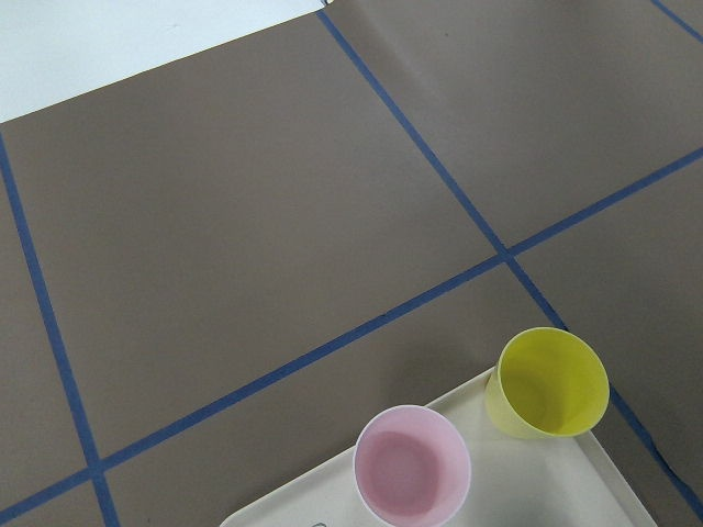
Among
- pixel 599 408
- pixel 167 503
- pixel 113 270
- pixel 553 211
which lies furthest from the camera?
pixel 553 211

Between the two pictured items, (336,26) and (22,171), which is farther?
(336,26)

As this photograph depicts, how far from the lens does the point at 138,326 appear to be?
18.00 inches

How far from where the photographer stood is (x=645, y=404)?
429 millimetres

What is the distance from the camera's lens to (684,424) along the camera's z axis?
0.42m

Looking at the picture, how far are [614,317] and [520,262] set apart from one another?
0.315ft

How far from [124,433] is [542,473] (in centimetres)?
33.7

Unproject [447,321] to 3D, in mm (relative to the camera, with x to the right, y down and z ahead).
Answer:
(86, 49, 461)

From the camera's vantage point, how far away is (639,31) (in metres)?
0.63

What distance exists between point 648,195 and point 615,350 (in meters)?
0.18

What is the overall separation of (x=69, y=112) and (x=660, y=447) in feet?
2.19

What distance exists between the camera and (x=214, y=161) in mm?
539

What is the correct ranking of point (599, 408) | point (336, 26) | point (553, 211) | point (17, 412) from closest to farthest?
point (599, 408) → point (17, 412) → point (553, 211) → point (336, 26)

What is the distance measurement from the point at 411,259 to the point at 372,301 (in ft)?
0.19

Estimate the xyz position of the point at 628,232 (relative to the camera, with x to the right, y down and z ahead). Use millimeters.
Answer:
(274, -34, 505)

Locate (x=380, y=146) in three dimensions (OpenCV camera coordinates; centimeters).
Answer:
(3.1, -12.9, 55.0)

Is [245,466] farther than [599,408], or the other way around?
[245,466]

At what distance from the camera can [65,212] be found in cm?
51.0

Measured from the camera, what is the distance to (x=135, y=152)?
1.781ft

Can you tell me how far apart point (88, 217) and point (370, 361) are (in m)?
0.31

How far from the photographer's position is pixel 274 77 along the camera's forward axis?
23.33 inches

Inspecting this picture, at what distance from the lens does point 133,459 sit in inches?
16.05
